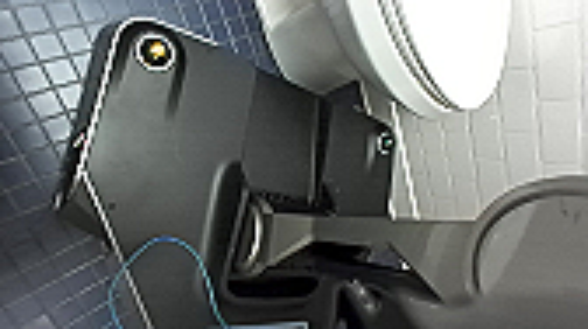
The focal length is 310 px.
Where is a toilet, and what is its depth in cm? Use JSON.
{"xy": [418, 47], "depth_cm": 51.8}
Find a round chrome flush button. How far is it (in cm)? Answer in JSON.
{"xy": [155, 50], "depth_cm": 45.7}
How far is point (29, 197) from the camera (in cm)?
62.6
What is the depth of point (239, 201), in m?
0.497
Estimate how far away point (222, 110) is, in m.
0.527
